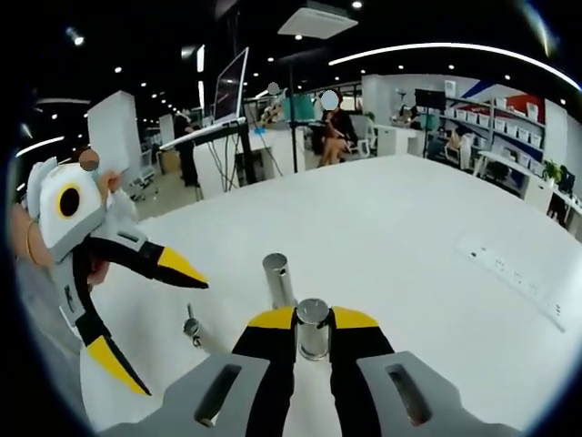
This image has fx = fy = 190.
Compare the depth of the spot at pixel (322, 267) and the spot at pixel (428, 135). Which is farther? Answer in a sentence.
Seen from the camera, of the spot at pixel (322, 267) and the spot at pixel (428, 135) the further one is the spot at pixel (428, 135).
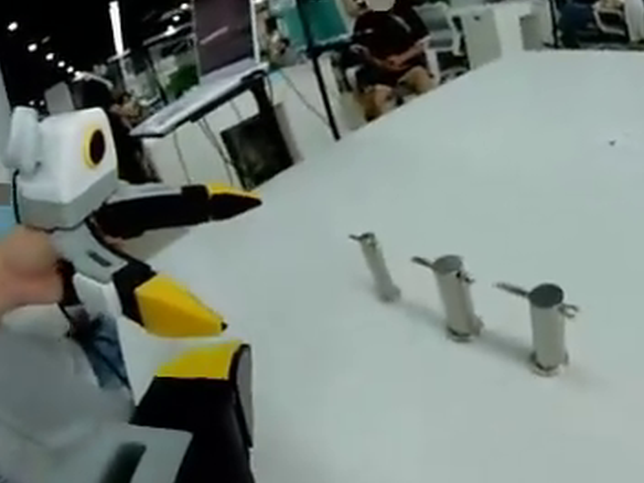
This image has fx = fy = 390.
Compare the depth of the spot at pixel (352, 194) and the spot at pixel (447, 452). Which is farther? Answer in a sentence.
Seen from the camera, of the spot at pixel (352, 194) and the spot at pixel (447, 452) the further one is the spot at pixel (352, 194).
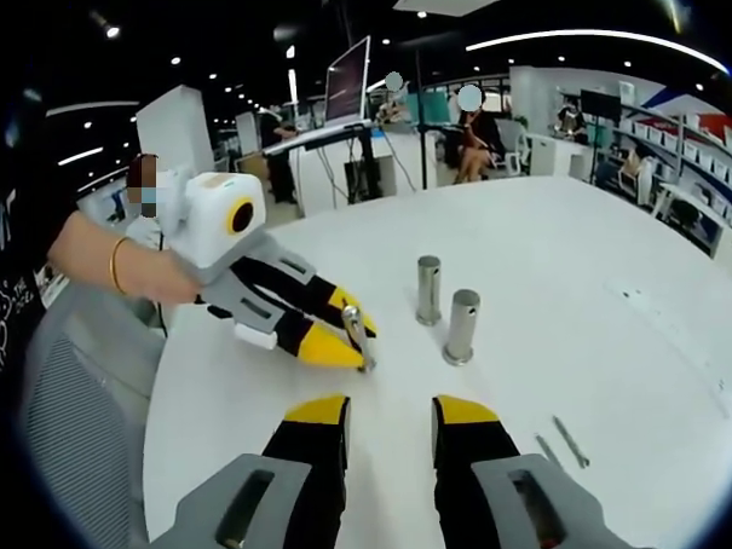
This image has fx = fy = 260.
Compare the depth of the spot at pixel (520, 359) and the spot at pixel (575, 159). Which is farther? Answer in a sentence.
Seen from the camera, of the spot at pixel (520, 359) and the spot at pixel (575, 159) the further one is the spot at pixel (575, 159).
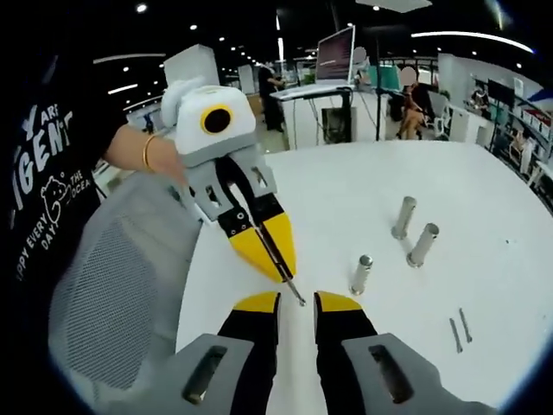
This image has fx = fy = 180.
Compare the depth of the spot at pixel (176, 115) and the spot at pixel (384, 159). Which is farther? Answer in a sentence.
Seen from the camera, of the spot at pixel (176, 115) and the spot at pixel (384, 159) the further one is the spot at pixel (384, 159).
